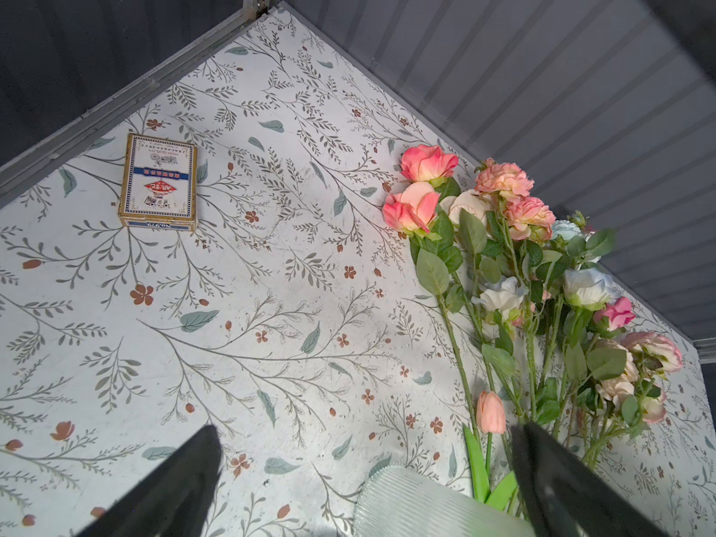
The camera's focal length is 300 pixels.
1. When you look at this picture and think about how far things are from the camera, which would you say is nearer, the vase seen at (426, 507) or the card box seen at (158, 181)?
the vase
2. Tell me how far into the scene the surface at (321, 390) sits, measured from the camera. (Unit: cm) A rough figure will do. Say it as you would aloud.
thirty-one centimetres
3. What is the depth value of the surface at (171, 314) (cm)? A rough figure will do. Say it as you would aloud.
twenty-eight centimetres
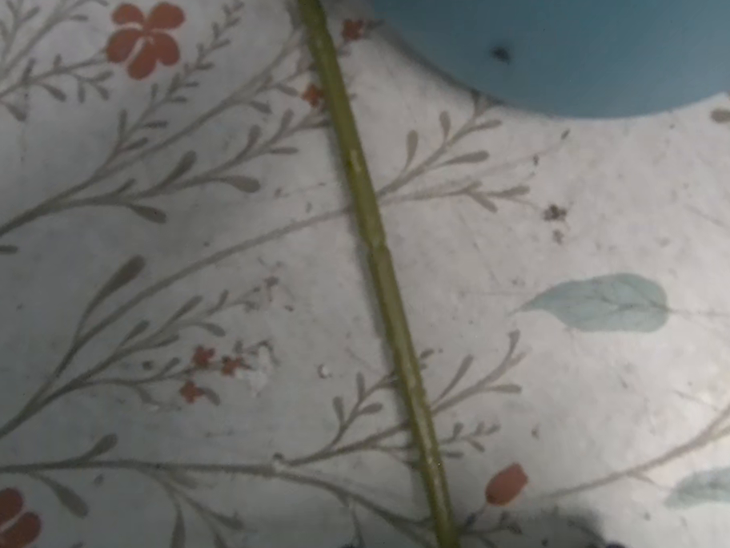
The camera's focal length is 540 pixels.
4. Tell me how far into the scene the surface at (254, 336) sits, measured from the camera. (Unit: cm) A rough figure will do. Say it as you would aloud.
ten centimetres
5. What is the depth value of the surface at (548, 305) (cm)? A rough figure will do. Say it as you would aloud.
nine centimetres
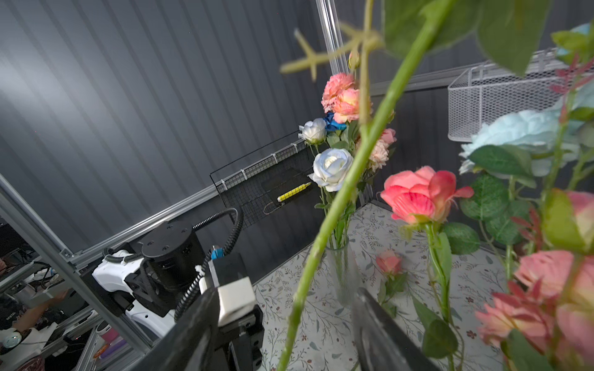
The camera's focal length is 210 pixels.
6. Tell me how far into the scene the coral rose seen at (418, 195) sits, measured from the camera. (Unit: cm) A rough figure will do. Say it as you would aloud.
twenty-one centimetres
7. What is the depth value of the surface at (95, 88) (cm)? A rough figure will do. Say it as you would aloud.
fifty-three centimetres
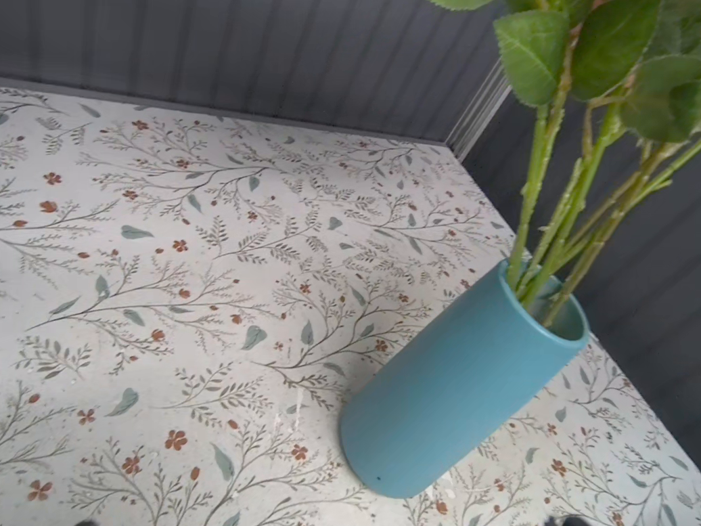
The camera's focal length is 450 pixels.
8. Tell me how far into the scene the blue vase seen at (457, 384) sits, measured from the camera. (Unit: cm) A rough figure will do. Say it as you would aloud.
thirty-one centimetres
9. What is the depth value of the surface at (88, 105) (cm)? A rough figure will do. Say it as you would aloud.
fifty-five centimetres
